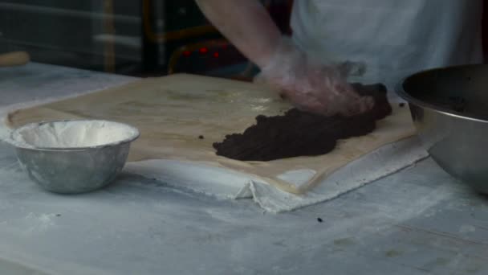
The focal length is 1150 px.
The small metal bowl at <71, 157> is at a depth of 175 cm.
